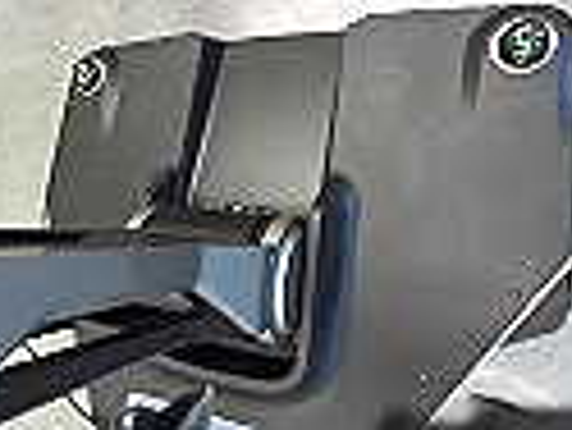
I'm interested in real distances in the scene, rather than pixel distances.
<question>Determine the distance from the spot at pixel [29, 166] to the spot at pixel [20, 290].</question>
<answer>992 mm</answer>
<question>I wonder if the spot at pixel [29, 166] is further away from the camera than the spot at pixel [253, 322]. Answer yes or no.</question>
<answer>yes</answer>
<question>Guess how far the spot at pixel [423, 134] is from the lens.</question>
<answer>405 mm</answer>
<question>For this image, determine the depth of the spot at pixel [299, 267].</question>
<answer>376 mm</answer>
<question>Relative to the camera, is the spot at pixel [505, 276] farther off than the spot at pixel [20, 290]? Answer yes or no.</question>
<answer>yes</answer>
<question>Depth of the spot at pixel [89, 308] from the viewer?</question>
<answer>194 mm</answer>
<question>Checking: how far is the spot at pixel [253, 322] from the spot at pixel [299, 267]?</question>
<answer>70 mm</answer>
<question>Using depth, how far is the spot at pixel [89, 308] from the spot at pixel [505, 276]?</question>
<answer>330 mm</answer>
